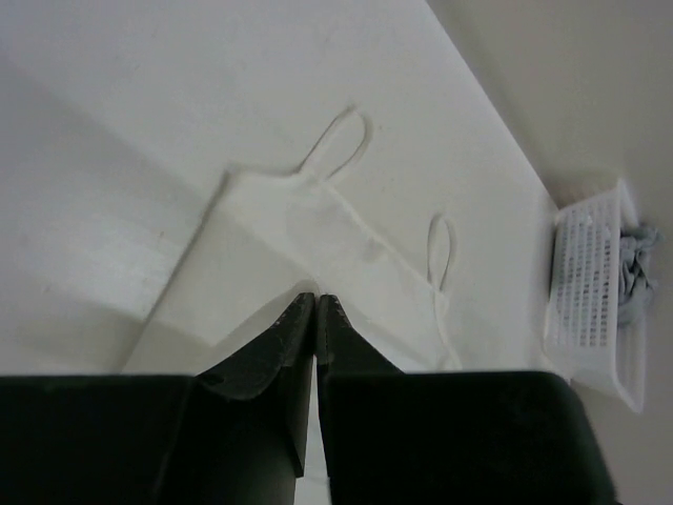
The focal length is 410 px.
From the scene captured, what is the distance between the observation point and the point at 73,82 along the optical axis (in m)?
0.215

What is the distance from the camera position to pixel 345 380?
0.033 meters

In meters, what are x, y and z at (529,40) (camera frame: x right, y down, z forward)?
(0.251, -0.272, 0.507)

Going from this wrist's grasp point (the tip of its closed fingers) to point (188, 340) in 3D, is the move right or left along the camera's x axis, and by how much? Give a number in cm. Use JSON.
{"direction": "left", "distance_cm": 8.1}

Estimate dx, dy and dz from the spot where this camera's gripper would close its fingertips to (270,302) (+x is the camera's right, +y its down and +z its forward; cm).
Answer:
(-3.7, 1.5, 14.5)

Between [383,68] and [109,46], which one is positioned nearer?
[109,46]

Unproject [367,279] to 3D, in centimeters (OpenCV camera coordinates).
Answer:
(3.5, 1.9, 36.9)

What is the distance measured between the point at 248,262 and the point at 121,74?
0.445 feet

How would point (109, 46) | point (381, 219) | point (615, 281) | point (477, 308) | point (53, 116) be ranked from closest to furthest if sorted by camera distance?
point (53, 116)
point (109, 46)
point (381, 219)
point (477, 308)
point (615, 281)

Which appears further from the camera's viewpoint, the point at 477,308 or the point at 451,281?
the point at 477,308

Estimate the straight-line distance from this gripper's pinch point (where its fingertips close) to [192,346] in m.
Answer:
0.135

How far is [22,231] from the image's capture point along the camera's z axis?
196mm

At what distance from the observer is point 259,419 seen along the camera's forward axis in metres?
0.046

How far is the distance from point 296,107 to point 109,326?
208 mm

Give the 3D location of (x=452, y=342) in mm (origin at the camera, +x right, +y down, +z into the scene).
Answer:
(141, 96, 465)

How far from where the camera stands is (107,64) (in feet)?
0.747

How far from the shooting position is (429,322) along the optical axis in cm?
43.4

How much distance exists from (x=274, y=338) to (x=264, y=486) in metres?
0.042

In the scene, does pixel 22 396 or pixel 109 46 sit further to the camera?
pixel 109 46

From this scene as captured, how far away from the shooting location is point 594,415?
0.747 meters

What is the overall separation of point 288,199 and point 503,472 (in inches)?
11.48

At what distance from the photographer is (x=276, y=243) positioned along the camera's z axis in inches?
11.84

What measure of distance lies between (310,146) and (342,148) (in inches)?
1.45

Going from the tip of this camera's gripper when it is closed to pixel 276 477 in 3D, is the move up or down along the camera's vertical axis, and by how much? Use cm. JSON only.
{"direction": "down", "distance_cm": 2.0}

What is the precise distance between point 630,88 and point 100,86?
0.615 metres

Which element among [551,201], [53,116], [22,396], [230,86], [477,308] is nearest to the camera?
[22,396]

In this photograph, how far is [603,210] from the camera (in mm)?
668
